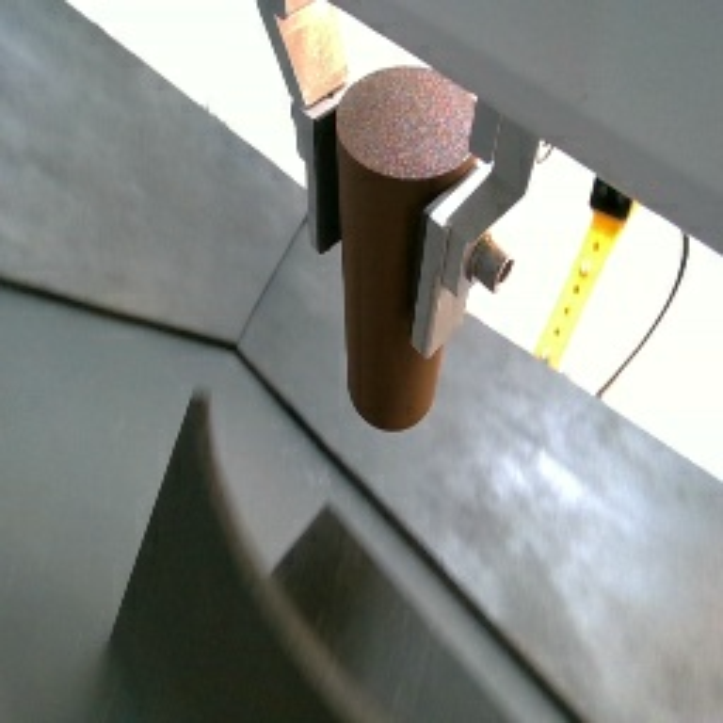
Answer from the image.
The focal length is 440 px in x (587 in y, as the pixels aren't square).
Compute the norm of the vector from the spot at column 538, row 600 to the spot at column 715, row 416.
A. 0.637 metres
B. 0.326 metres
B. 0.326 metres
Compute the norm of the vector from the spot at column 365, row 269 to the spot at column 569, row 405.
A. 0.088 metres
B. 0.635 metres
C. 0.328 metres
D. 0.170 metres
C. 0.328 metres
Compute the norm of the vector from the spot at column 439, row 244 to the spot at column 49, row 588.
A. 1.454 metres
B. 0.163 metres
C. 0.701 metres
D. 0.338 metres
B. 0.163 metres
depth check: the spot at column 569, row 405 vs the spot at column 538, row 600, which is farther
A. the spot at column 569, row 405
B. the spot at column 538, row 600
A. the spot at column 569, row 405
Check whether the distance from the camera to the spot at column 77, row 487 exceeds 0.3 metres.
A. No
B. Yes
A. No
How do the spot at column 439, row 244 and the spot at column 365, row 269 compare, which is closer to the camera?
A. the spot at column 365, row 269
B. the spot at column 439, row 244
B. the spot at column 439, row 244
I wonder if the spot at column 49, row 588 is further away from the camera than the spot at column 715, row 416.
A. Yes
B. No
B. No
